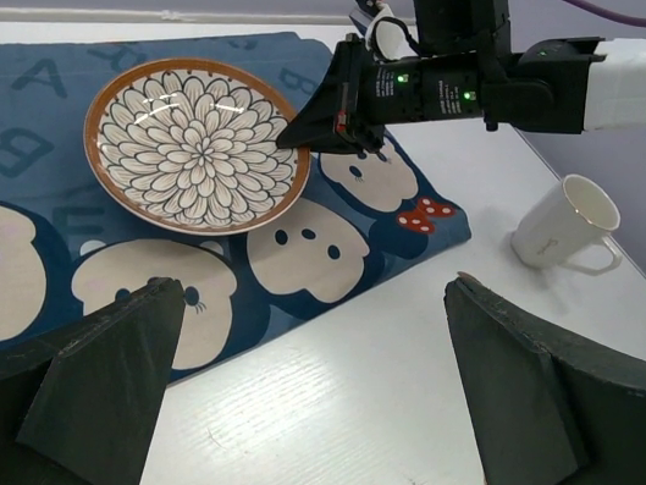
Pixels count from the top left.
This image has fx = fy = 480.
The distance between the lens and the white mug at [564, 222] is 55 centimetres.
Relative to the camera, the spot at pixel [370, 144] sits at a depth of 46 centimetres.
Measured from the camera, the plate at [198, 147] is 47 centimetres away.
